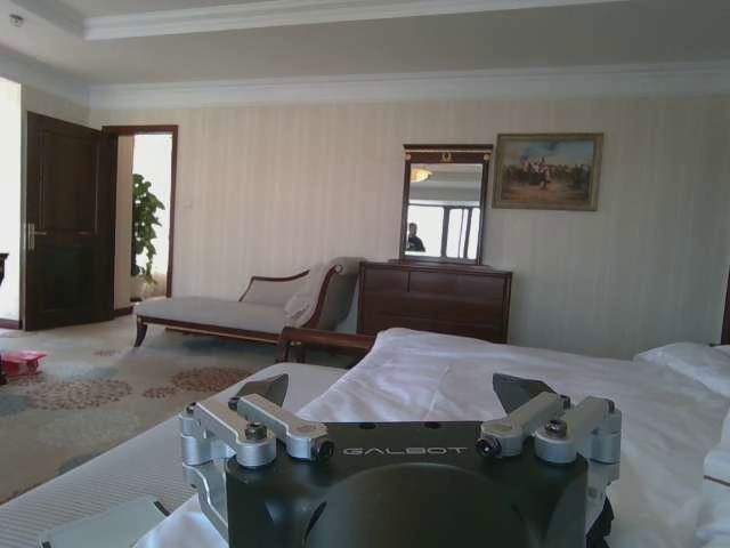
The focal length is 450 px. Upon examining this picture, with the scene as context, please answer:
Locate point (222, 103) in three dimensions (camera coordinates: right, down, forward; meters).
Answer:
(-1.391, -1.717, 4.338)

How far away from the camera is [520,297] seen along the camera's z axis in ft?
12.14

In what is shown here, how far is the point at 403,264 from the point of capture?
3520 millimetres

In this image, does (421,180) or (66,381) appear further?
(421,180)

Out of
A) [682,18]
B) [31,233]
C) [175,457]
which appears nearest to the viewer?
[175,457]

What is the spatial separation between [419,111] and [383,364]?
2.99m

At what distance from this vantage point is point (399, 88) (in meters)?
3.88

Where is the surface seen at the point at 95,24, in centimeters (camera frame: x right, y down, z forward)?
(-209.1, -197.3, 343.7)

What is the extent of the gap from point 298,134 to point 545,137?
2153 millimetres

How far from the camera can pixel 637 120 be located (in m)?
3.41

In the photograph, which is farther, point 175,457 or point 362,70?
point 362,70

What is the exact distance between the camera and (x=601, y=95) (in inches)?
136.52

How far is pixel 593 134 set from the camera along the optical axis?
11.445 feet

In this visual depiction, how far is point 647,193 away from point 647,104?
674 millimetres

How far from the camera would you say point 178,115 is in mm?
4476

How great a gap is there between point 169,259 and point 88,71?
6.297ft

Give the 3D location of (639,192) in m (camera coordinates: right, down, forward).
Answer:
(2.104, -0.678, 3.434)

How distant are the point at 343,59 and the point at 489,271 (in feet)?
6.74

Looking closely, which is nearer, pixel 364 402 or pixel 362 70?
pixel 364 402

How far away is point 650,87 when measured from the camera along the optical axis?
3376 mm

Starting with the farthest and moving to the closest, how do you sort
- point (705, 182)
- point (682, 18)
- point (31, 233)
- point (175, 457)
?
point (31, 233) → point (705, 182) → point (682, 18) → point (175, 457)

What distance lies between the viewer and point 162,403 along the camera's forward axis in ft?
8.58

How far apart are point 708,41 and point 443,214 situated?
2.10m
